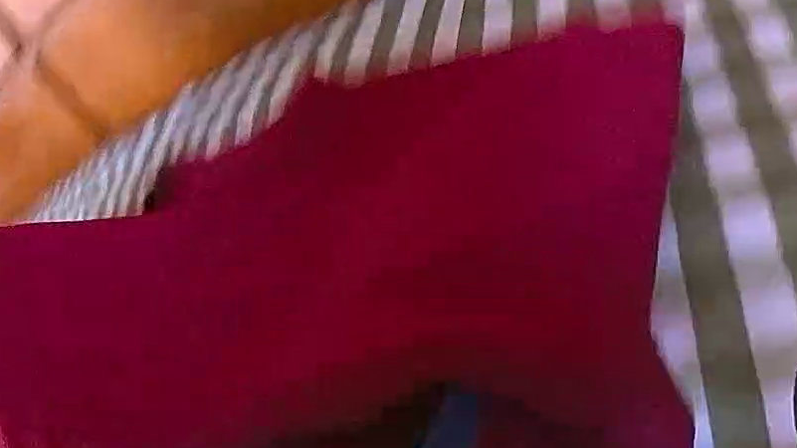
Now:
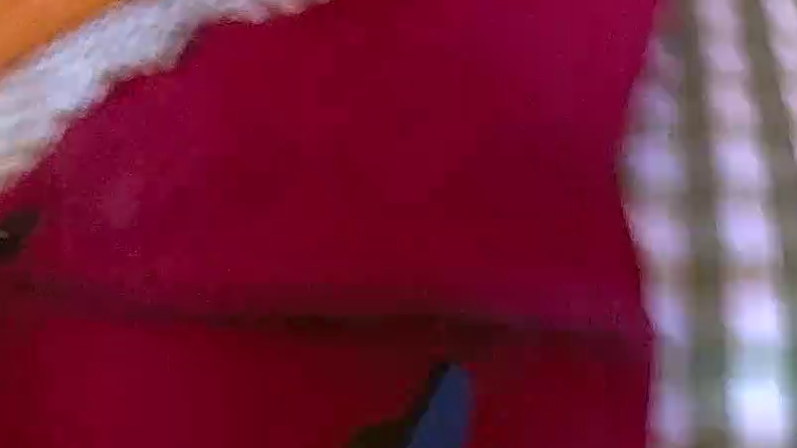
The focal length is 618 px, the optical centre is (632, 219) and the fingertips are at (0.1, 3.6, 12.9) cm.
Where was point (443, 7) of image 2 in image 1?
[419, 105]
